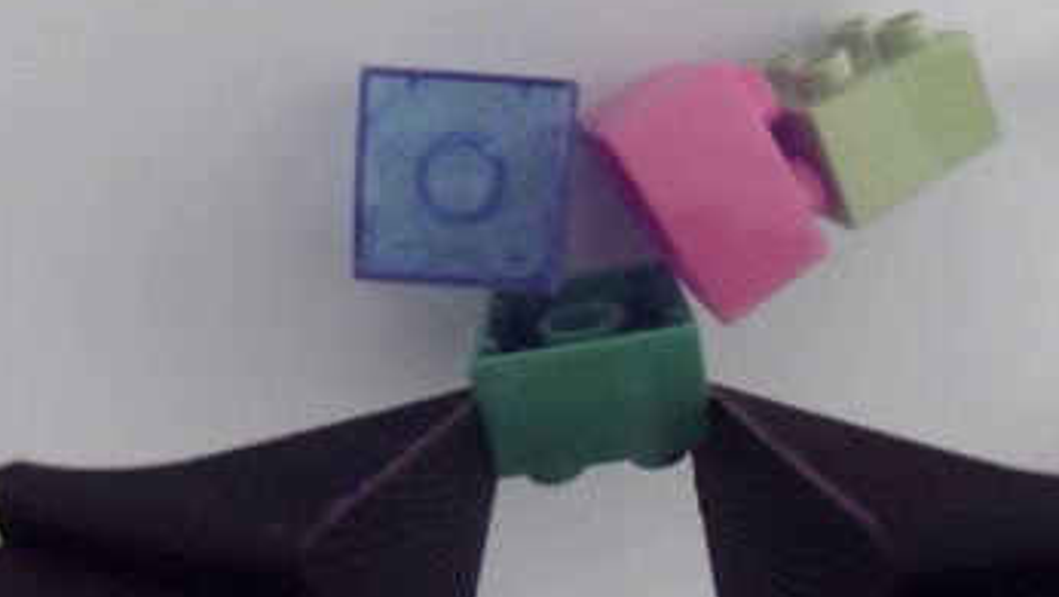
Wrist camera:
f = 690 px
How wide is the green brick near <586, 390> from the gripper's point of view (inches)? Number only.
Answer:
1.2
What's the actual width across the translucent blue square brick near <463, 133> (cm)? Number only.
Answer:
3.0
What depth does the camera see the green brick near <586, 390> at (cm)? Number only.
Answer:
9.0
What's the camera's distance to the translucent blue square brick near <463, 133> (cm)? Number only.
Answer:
9.6
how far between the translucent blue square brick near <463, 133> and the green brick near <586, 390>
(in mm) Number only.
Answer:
39
